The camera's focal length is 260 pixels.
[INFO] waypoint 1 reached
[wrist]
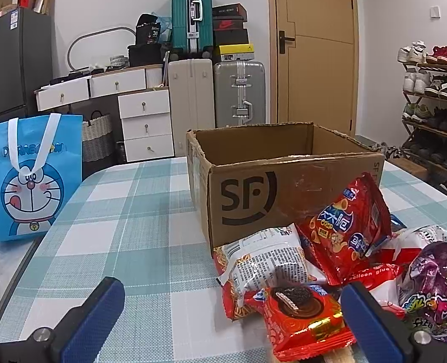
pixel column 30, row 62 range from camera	59 inches
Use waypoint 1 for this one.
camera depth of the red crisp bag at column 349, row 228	8 inches
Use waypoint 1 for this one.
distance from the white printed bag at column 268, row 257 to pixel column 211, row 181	3 inches
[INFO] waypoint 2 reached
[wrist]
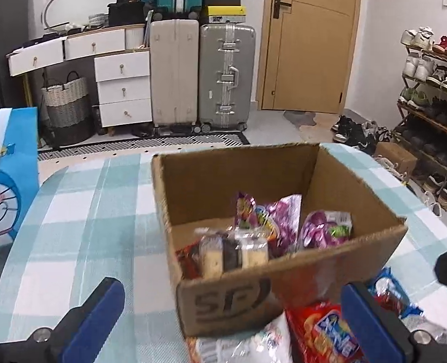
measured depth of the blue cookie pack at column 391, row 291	8 inches
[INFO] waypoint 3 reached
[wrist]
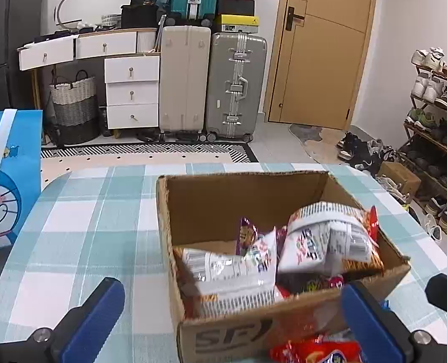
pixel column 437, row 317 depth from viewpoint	9 inches
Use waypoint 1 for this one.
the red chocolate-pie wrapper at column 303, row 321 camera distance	5 inches
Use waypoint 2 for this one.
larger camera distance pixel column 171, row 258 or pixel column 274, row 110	Pixel column 274, row 110
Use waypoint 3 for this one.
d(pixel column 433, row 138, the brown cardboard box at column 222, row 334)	73 inches
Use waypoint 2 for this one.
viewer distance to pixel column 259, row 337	6 inches
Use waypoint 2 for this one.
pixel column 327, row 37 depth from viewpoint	86 inches
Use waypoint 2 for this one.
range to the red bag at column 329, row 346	6 inches
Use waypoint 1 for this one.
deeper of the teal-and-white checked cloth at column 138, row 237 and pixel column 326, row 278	The teal-and-white checked cloth at column 138, row 237
